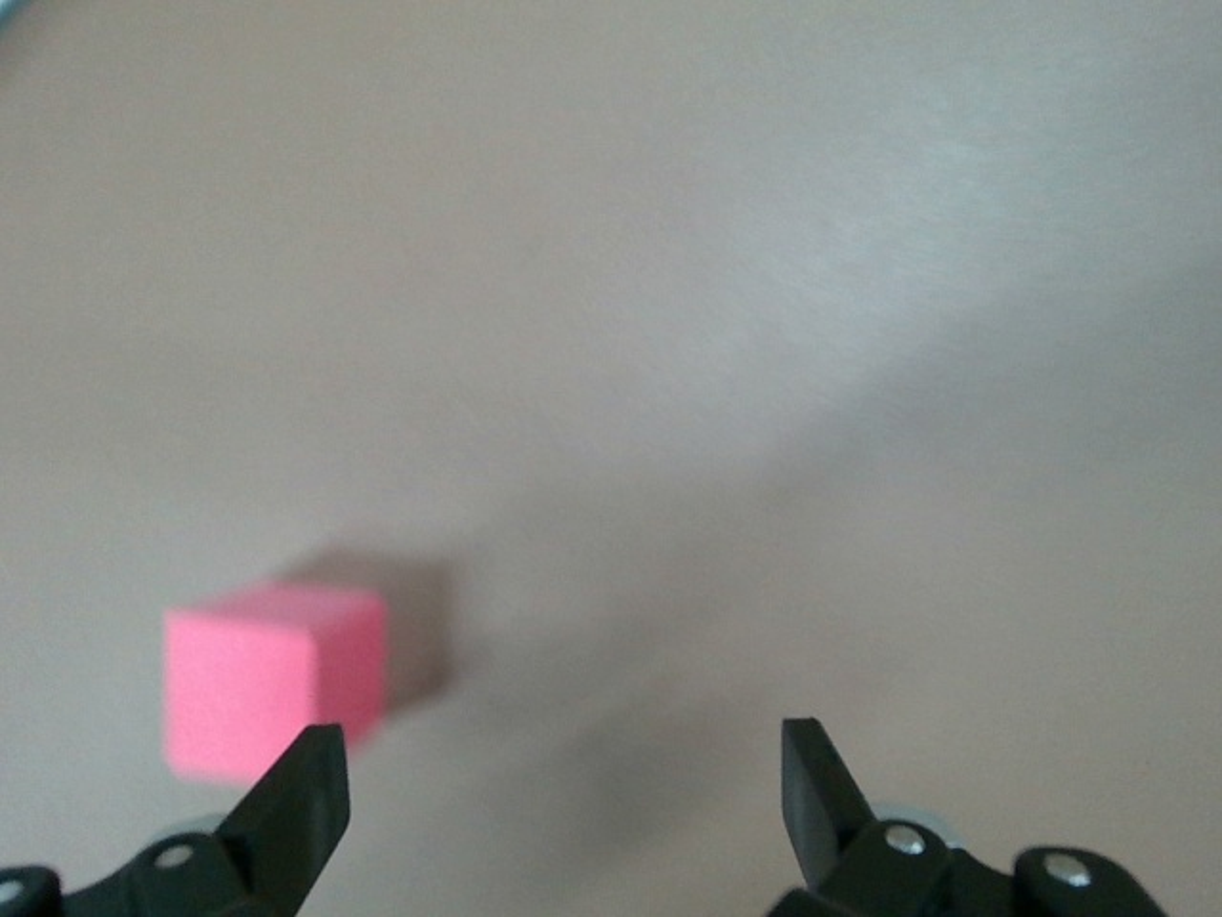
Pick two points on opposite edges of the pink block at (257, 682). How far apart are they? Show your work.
True size ≈ 8.3 cm
Endpoints: (167, 682), (384, 682)
Size in pixels = 384 - 167 = 217 px
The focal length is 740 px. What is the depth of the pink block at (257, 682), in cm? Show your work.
Depth = focal length · true size / size in pixels = 740 · 8.3 / 217 = 28.3 cm
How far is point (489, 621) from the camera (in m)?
0.319
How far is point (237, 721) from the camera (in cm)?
27.3
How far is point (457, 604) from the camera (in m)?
0.321
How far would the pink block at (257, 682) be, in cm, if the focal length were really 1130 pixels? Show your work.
Depth = focal length · true size / size in pixels = 1130 · 8.3 / 217 = 43.2 cm
